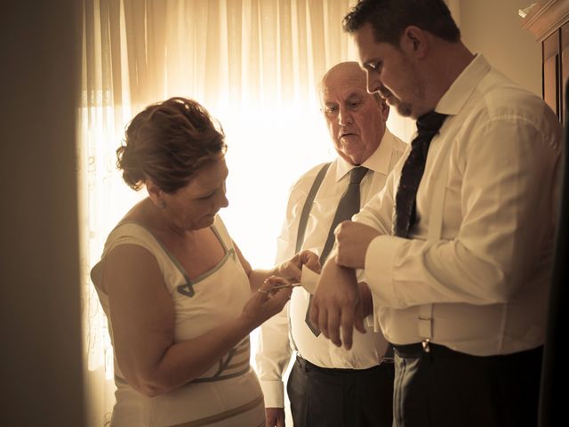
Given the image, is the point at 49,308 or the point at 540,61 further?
the point at 540,61

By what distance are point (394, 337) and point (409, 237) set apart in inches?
8.3

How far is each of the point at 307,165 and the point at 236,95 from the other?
0.55 metres

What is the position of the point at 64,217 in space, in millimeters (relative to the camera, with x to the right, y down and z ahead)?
(-1095, 20, 2898)

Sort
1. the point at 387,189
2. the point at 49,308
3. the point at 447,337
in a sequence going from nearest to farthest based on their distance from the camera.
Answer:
the point at 447,337 → the point at 387,189 → the point at 49,308

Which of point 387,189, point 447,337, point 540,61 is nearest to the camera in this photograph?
point 447,337

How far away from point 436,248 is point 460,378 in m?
0.27

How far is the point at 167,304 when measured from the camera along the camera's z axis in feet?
4.59

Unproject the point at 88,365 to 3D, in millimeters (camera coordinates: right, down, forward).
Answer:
(-1037, 802, 3080)

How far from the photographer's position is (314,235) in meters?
2.06

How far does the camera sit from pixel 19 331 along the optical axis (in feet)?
7.88

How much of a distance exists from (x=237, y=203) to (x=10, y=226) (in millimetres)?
1205

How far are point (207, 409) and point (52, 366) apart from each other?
3.76 ft

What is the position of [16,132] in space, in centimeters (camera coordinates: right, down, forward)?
(-108, -33, 234)

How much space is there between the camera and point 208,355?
4.62 feet

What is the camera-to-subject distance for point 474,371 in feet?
3.61

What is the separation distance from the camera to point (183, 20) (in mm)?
3221

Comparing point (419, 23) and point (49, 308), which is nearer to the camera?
point (419, 23)

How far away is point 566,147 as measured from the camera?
2.03 feet

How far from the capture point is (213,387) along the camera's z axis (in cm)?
148

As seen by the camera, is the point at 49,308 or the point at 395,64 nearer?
the point at 395,64

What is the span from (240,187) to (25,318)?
4.29 feet

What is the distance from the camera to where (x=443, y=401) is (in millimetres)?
1139
